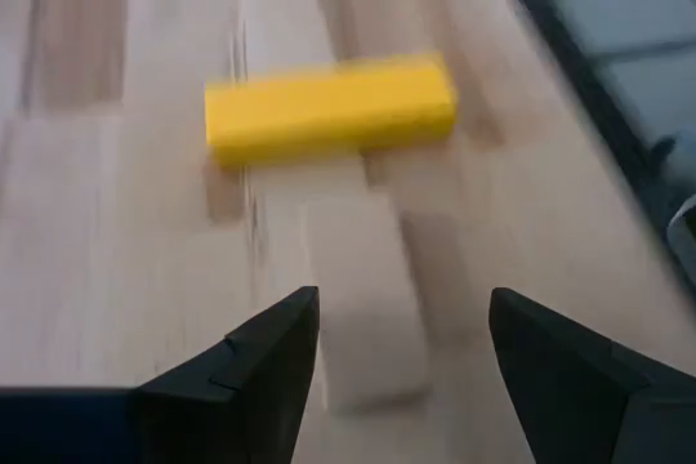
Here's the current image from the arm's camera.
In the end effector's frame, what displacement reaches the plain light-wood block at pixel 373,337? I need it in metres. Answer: Left 0.010 m, down 0.010 m and forward 0.001 m.
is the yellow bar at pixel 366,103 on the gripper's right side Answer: No.
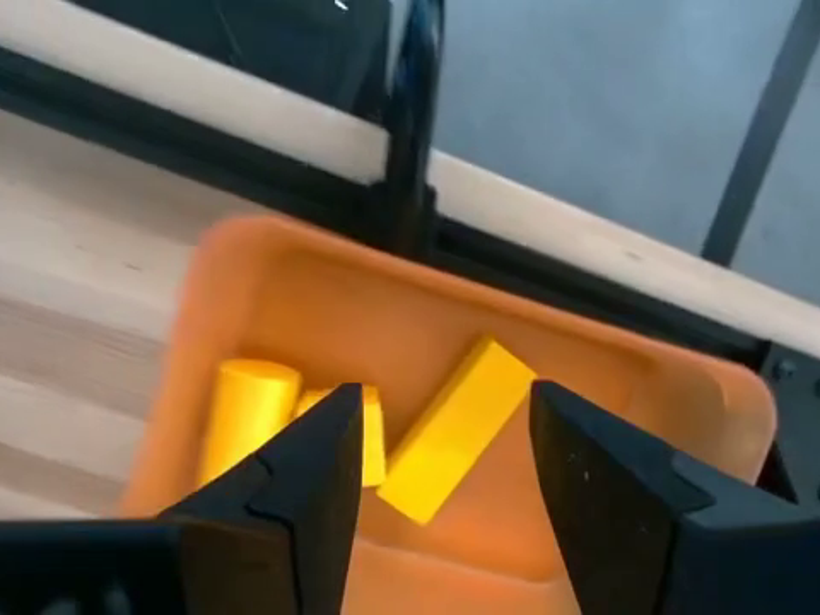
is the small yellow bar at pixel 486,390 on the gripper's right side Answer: Yes.
